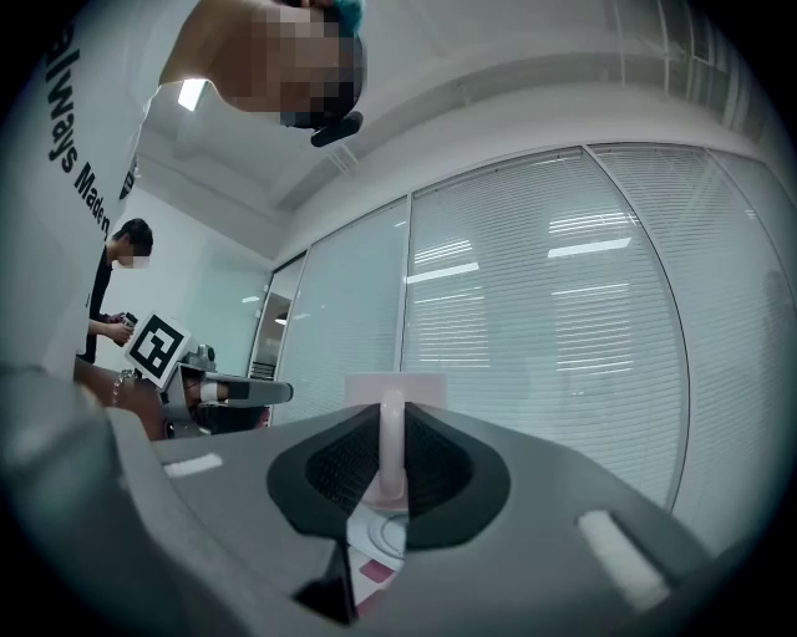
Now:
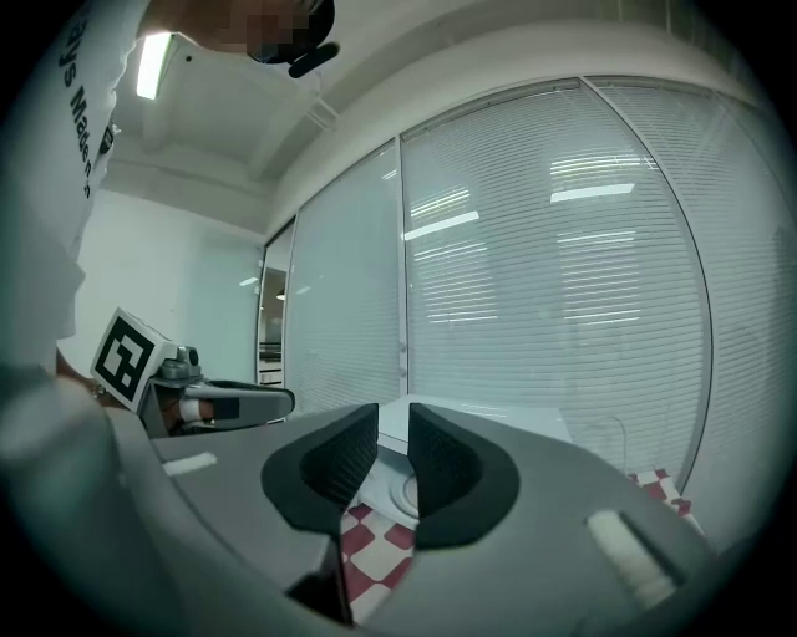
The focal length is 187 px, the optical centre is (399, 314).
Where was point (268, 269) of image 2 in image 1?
[272, 294]
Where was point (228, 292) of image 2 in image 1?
[230, 310]
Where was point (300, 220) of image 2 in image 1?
[311, 255]
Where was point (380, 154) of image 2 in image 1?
[392, 209]
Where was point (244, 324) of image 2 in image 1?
[240, 344]
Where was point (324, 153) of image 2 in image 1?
[341, 195]
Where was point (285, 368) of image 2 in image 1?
hidden
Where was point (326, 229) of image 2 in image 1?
[334, 271]
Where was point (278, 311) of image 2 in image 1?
[275, 334]
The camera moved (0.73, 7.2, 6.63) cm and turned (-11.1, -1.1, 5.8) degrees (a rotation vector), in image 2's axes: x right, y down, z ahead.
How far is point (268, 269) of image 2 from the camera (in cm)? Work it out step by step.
In image 1: (272, 294)
Lens distortion: too large to triangulate
Depth ≈ 220.2 cm
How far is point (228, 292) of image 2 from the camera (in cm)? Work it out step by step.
In image 1: (230, 310)
Lens distortion: too large to triangulate
Depth ≈ 187.5 cm
